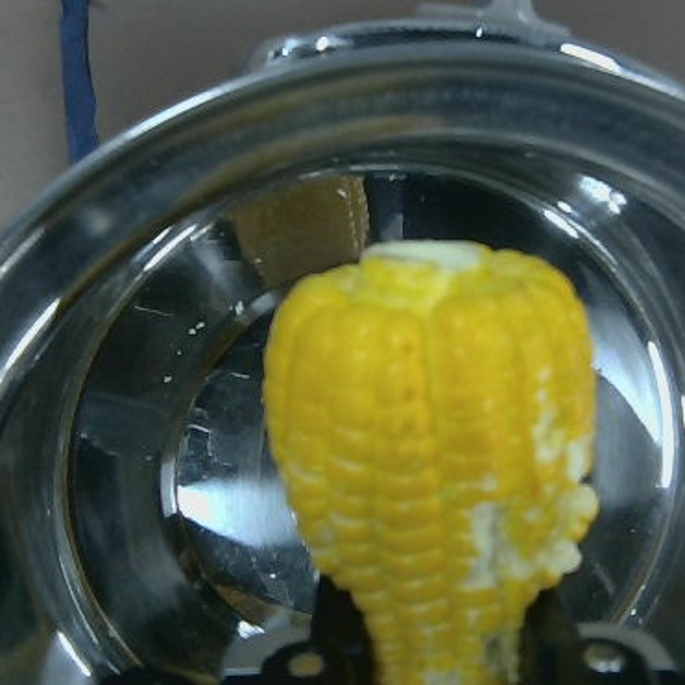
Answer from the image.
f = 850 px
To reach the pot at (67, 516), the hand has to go left.
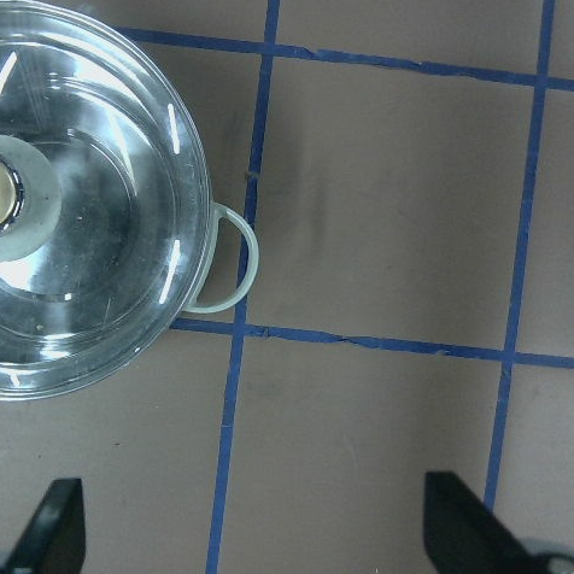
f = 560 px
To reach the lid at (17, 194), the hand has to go left.
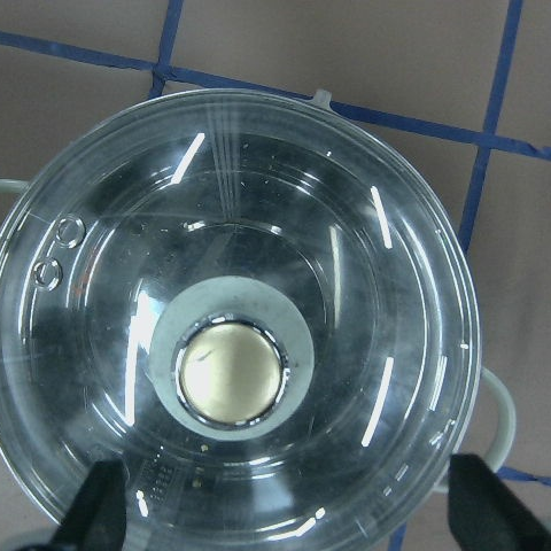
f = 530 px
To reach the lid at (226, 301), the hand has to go left.
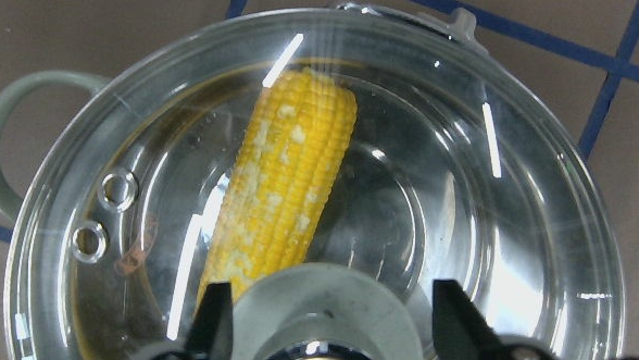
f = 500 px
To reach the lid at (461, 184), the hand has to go right.
